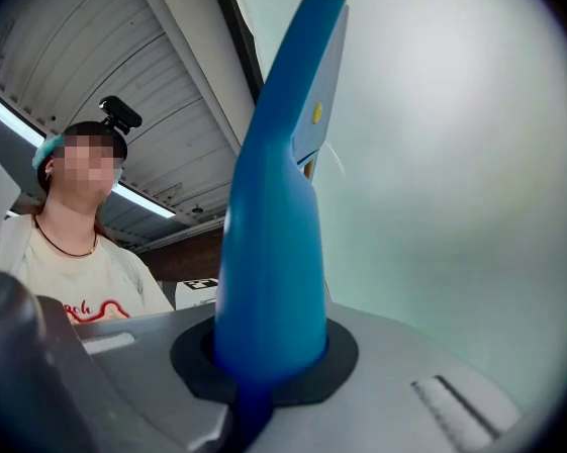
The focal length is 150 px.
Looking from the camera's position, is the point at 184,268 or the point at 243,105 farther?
the point at 184,268

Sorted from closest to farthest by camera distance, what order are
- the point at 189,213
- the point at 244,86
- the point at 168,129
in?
the point at 244,86 → the point at 168,129 → the point at 189,213

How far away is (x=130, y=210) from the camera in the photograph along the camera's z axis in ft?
6.949

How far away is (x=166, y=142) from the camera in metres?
1.353

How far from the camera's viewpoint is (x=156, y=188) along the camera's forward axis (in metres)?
1.962

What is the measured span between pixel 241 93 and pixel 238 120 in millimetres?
284

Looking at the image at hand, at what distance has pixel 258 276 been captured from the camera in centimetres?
5.6

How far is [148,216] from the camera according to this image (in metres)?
2.521

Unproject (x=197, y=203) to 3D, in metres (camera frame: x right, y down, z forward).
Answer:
(-1.732, -0.447, 2.789)

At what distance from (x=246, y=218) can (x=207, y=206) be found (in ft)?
11.205

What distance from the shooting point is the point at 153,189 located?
195.7 cm

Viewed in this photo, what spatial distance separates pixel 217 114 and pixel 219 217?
215.2 centimetres

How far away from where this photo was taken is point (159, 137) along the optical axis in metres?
1.251

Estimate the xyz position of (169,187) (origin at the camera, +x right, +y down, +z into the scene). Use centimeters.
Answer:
(-186.7, -62.1, 207.1)

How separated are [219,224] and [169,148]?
1.967 meters

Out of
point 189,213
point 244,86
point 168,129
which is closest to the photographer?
point 244,86

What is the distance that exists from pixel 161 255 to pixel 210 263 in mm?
1534

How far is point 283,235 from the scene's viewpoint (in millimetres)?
58

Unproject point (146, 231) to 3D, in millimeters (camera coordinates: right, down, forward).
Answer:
(-3416, 168, 2989)

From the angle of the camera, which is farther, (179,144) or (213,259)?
(213,259)

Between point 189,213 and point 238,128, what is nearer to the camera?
point 238,128

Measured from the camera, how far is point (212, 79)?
2.642 feet

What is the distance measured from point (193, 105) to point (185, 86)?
0.730 feet
